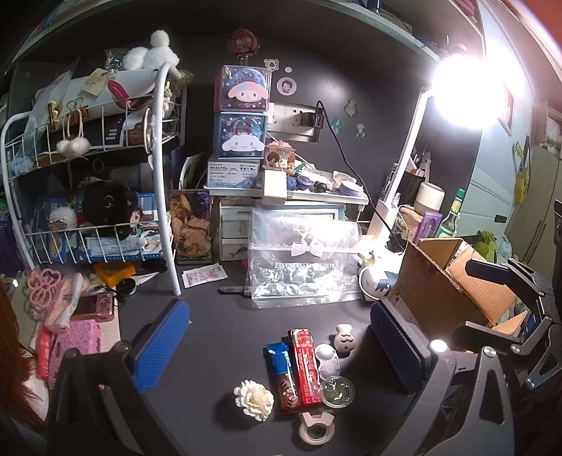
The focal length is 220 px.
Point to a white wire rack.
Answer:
(158,175)

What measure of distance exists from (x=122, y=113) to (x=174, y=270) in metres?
0.253

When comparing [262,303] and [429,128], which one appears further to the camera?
[429,128]

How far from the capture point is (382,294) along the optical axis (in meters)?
0.356

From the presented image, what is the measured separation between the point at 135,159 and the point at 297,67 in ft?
1.392

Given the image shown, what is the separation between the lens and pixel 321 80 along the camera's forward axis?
43.7 cm

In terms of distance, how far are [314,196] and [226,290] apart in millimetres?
242

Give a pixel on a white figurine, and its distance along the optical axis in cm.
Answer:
[345,340], 28.2 cm

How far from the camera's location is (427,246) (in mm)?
251

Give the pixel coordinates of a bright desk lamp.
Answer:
[459,91]

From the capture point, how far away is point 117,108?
0.176 meters

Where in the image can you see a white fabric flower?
[253, 398]

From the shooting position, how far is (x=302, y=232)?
394 mm

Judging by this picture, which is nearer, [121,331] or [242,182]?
[121,331]

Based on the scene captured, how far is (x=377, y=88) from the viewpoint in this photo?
470mm

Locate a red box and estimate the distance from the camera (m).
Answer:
(306, 364), 0.249 m

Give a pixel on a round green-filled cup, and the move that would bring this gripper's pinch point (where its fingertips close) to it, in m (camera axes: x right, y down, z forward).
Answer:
(337,390), offset (0.072, 0.160, 0.083)

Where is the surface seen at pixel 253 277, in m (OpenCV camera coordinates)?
(-0.045, 0.069, 0.354)

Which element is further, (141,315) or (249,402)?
(141,315)

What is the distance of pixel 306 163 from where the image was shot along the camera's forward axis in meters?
0.526

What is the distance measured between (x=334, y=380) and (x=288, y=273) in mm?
200

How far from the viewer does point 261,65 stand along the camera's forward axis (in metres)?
0.386

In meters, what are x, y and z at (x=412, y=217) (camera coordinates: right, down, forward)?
(0.402, -0.059, 0.566)
